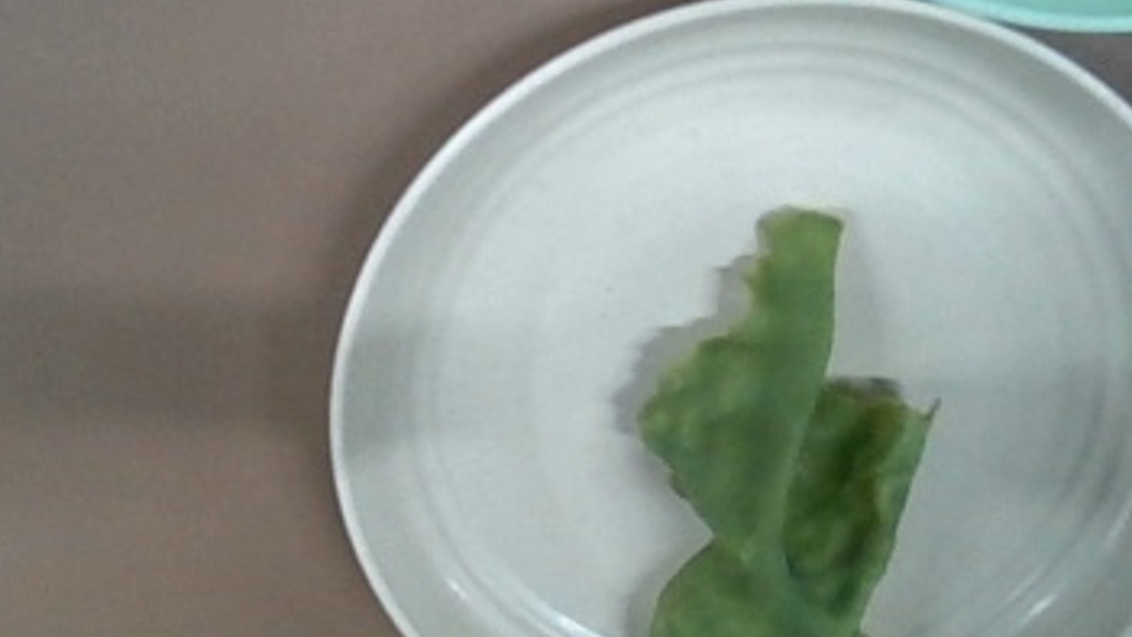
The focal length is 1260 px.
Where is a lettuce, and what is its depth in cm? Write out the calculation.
Location: (790, 457)
Opposite edges: (671, 472), (905, 503)
Size in pixels = √((905 − 671)² + (503 − 472)²) = 236 px
Real size ≈ 5.0 cm
Depth = focal length × real size / size in pixels = 1260 × 5.0 / 236 = 26.7 cm
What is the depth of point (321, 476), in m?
0.311
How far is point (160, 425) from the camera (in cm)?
30.6
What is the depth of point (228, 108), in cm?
27.8
